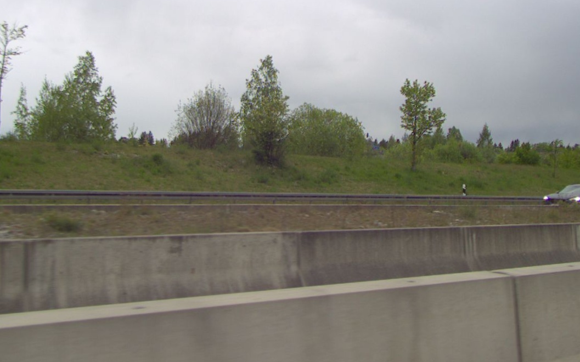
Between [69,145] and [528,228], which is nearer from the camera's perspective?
[528,228]

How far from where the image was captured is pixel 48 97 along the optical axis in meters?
30.4

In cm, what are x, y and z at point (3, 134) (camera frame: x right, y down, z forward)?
(-1436, -226, 2611)

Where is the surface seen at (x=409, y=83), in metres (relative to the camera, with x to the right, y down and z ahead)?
(8.95, -7.14, 41.95)

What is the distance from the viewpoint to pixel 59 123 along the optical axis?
3013cm

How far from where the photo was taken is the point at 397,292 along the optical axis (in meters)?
7.83

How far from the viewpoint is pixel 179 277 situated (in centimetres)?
637

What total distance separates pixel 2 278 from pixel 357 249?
15.8 ft

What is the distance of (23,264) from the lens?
17.5 feet

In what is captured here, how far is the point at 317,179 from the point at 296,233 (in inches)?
1010

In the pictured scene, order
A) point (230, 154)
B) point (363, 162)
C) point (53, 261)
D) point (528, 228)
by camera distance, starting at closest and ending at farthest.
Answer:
1. point (53, 261)
2. point (528, 228)
3. point (230, 154)
4. point (363, 162)

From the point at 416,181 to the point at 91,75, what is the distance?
23.4 meters

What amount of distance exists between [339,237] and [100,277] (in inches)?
139

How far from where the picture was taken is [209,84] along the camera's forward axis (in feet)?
120

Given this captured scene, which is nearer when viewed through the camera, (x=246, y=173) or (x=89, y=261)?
(x=89, y=261)

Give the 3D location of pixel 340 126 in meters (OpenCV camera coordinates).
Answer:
(4.06, -4.26, 45.09)

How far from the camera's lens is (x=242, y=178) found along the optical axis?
30.3 m

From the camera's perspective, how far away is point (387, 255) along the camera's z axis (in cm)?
835

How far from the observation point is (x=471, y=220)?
10366mm

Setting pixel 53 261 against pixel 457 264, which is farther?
pixel 457 264

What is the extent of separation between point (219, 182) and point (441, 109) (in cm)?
2167

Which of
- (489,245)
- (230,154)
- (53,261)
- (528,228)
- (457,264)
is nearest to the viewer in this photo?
(53,261)

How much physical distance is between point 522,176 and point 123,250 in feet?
175
